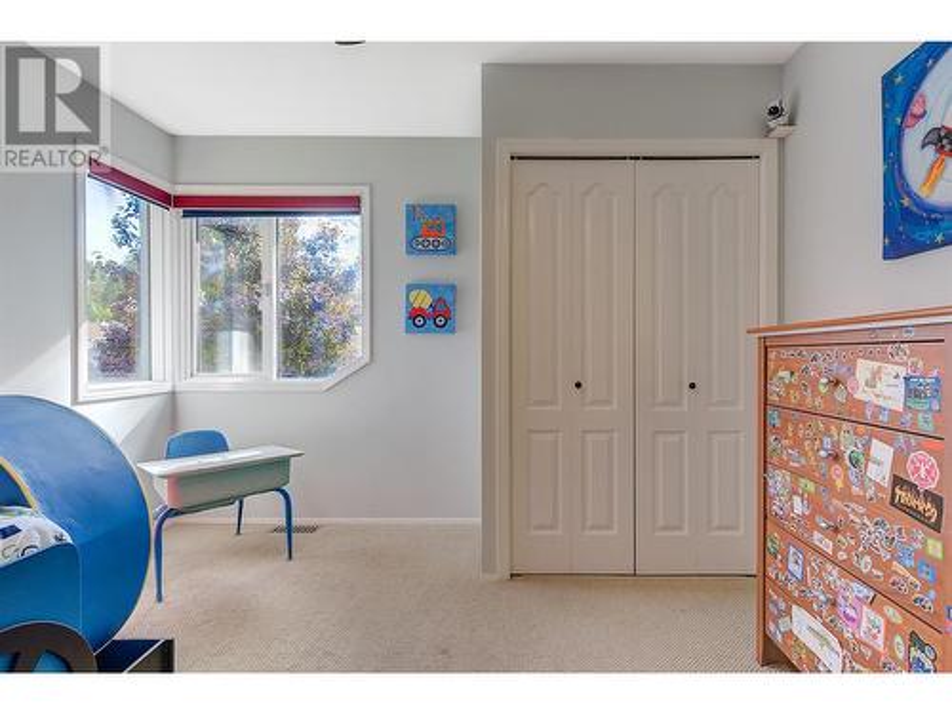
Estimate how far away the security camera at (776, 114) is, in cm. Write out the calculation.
Edges: (777, 99), (776, 128)
True size ~ 13.7 cm
Apparent size = sqrt((777 - 776)**2 + (128 - 99)**2) = 29 px
Focal length ~ 500 px
Distance = focal length * true size / apparent size = 500 * 13.7 / 29 = 236.2 cm
